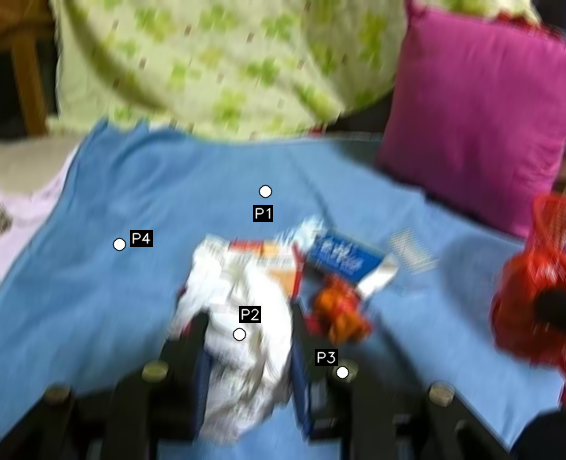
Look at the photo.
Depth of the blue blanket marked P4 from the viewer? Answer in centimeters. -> 43.6 centimeters.
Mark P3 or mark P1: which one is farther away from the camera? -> Mark P1.
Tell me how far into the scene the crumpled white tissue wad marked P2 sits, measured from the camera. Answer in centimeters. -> 9.3 centimeters.
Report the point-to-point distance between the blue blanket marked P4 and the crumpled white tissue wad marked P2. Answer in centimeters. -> 41.3 centimeters.
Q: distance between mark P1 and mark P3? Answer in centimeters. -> 51.5 centimeters.
